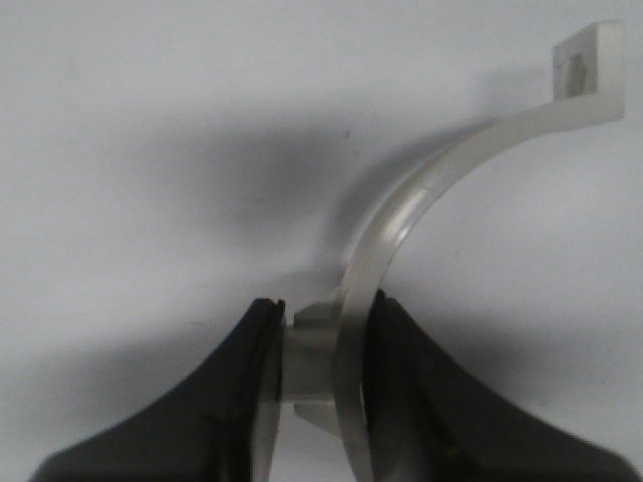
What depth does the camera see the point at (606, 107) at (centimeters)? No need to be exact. About 12 cm.
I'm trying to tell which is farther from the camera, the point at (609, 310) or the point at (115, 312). The point at (609, 310).
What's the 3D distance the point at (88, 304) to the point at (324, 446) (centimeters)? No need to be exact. About 8 cm.
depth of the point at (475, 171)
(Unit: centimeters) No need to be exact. About 16 cm.
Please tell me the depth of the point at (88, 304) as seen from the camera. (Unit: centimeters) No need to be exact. About 14 cm.
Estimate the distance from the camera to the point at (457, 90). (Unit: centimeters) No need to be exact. About 16 cm.
